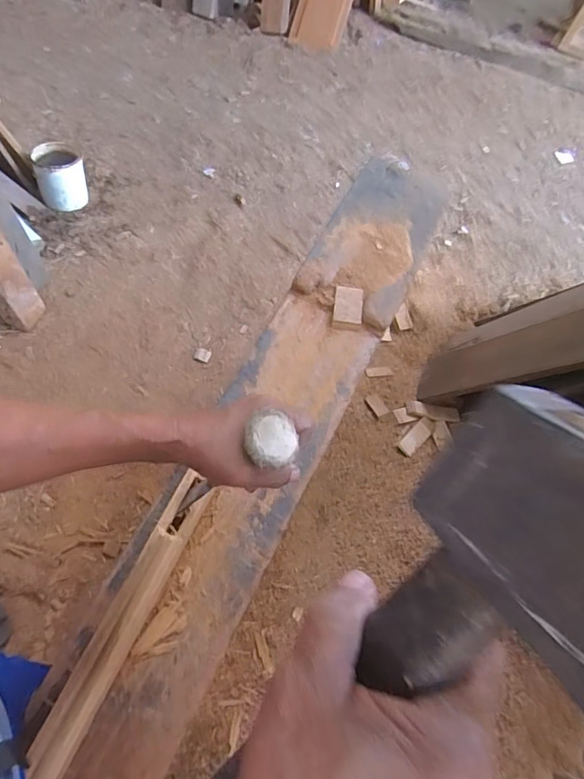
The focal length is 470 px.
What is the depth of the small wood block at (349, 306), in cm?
82.4
